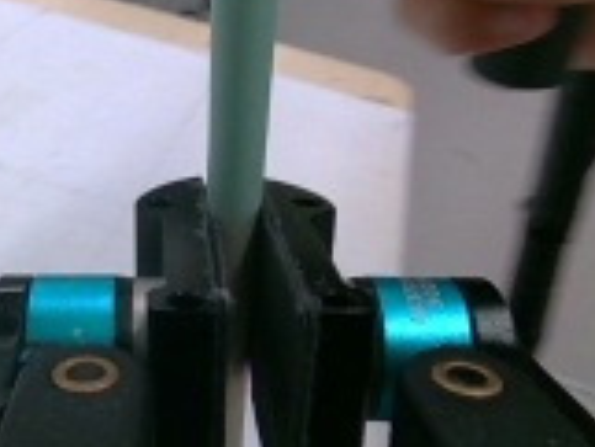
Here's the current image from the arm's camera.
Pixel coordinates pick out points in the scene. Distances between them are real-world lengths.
Question: Say how far the point at (230, 90) is from the point at (27, 16). Reply in plain English.
Answer: I'd say 45.7 cm.

Question: Using depth, how far is the point at (456, 123) from the point at (485, 171)? Reply in plain English.
Answer: About 23.1 cm apart.

Question: If I'm looking through this camera, how far away is the point at (485, 171)? Reply in plain English.
Answer: I'd estimate 192.1 cm.

Question: Farther one, the point at (127, 326) or the point at (27, 16)? Reply in plain English.
Answer: The point at (27, 16) is the more distant one.

Question: I need to know: is the point at (456, 123) over 85 cm from the camera?
Answer: Yes

Question: For this image, determine the depth of the point at (230, 90). Reply in plain English.
Answer: I'd estimate 8.9 cm.

Question: please estimate depth for the point at (101, 68)
Reply in plain English.
Answer: 46.2 cm from the camera.

Question: what is distance of the point at (57, 46) to the camera
Reply in plain English.
Answer: I'd say 47.3 cm.

